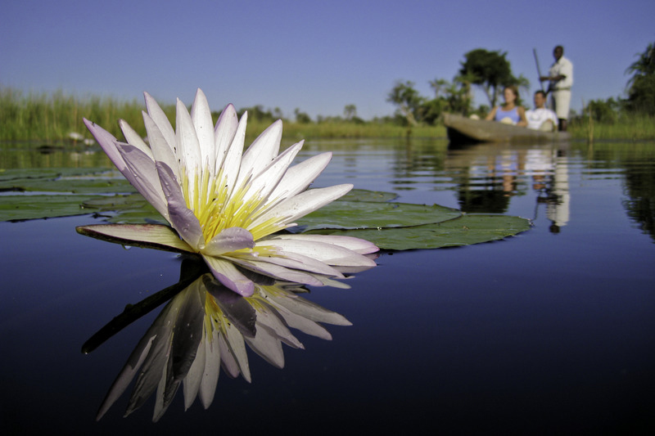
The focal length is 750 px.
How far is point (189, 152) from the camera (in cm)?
32.6
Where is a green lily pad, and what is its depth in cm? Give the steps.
Position in the image: (441, 232)
Endpoints: (309, 232), (530, 226)
Size in the image = √((530 − 309)² + (232 − 226)²) = 221 px
Real size ≈ 12.1 cm
Depth = focal length × real size / size in the image = 750 × 12.1 / 221 = 41.1 cm
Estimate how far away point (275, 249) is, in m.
0.316
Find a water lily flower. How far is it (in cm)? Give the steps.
Position in the image: (228, 197)
Endpoints: (85, 123), (372, 266)
Size in the image = √((372 − 85)² + (266 − 123)²) = 321 px
Real size ≈ 13.6 cm
Depth = focal length × real size / size in the image = 750 × 13.6 / 321 = 31.8 cm
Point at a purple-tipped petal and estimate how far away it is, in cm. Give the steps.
Position in the image: (180, 209)
Endpoints: (158, 162), (198, 249)
Size in the image = √((198 − 158)² + (249 − 162)²) = 96 px
Real size ≈ 3.6 cm
Depth = focal length × real size / size in the image = 750 × 3.6 / 96 = 28.1 cm
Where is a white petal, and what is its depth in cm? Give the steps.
Position in the image: (318, 251)
Endpoints: (258, 240), (374, 262)
Size in the image = √((374 − 258)² + (262 − 240)²) = 118 px
Real size ≈ 5.0 cm
Depth = focal length × real size / size in the image = 750 × 5.0 / 118 = 31.8 cm
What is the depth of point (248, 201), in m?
0.325
